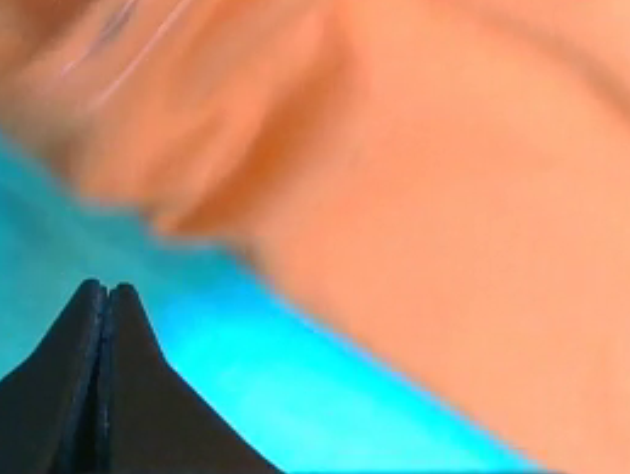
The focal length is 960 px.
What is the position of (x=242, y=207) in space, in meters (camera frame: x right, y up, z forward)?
(-0.013, 0.005, 0.170)

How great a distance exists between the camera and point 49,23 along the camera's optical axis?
0.495 ft

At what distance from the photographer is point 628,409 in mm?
206

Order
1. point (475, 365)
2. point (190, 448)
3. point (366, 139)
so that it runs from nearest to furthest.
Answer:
point (190, 448) → point (366, 139) → point (475, 365)

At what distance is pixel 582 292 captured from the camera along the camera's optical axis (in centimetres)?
19.7

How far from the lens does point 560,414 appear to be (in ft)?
0.665

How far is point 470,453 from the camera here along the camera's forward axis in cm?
20.0

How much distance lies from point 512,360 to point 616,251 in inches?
1.14

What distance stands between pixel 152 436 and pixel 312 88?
0.095 metres

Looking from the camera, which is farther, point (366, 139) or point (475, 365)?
point (475, 365)

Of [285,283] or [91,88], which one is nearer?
[91,88]

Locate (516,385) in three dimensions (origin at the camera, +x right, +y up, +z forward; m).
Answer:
(0.039, -0.029, 0.199)

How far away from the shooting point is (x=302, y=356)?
0.610 feet

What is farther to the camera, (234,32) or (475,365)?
(475,365)

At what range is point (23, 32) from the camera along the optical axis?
150 millimetres

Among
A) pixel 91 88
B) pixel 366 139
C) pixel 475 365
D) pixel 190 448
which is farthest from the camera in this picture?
pixel 475 365

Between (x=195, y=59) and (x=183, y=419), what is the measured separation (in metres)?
0.081

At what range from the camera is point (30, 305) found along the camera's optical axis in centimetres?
17.0

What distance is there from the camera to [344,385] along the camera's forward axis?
19.0 centimetres

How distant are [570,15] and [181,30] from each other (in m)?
0.071

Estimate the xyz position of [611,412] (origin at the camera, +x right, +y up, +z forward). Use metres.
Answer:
(0.058, -0.035, 0.205)

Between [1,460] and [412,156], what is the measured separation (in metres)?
0.114

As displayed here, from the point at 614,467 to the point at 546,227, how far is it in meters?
0.055
